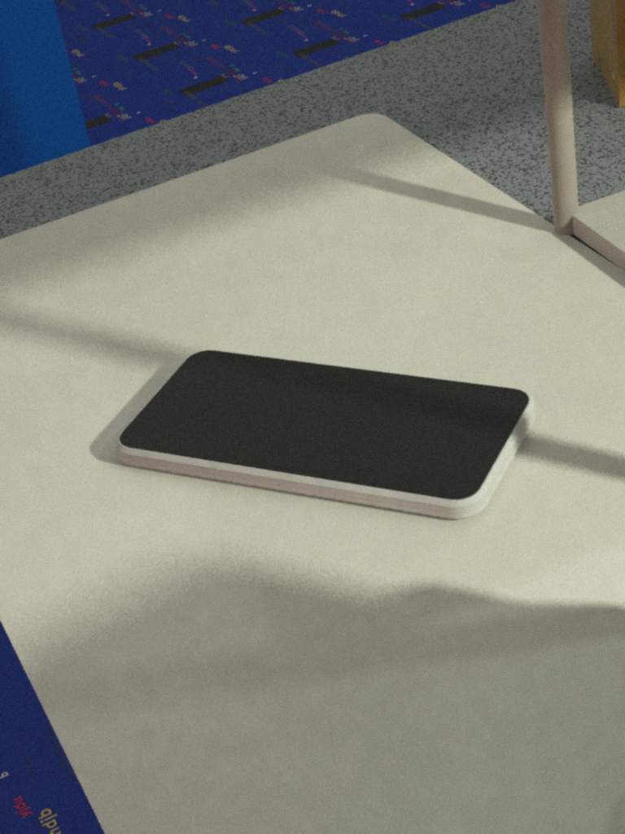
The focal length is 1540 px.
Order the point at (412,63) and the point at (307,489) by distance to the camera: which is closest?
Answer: point at (307,489)
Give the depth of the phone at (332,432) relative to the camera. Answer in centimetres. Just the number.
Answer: 56.0
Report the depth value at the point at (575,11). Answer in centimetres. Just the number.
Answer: 88.4
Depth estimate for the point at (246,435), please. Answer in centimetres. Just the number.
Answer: 56.6
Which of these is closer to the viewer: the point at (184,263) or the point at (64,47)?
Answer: point at (184,263)
